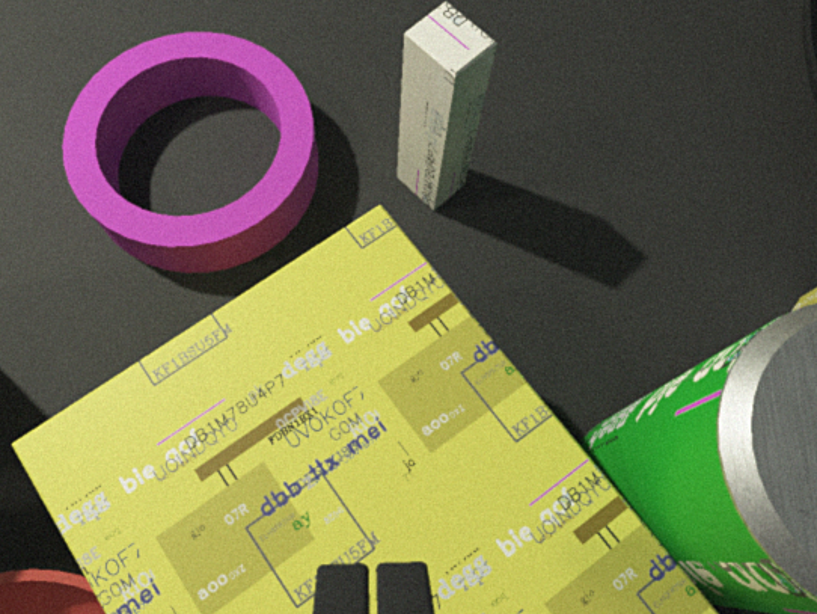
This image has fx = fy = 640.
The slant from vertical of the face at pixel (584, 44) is 90 degrees.
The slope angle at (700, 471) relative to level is 90 degrees.
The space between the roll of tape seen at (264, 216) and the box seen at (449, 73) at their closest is 0.03 m.
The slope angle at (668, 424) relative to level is 90 degrees.
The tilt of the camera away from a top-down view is 22 degrees.
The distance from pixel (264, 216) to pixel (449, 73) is 0.09 m.
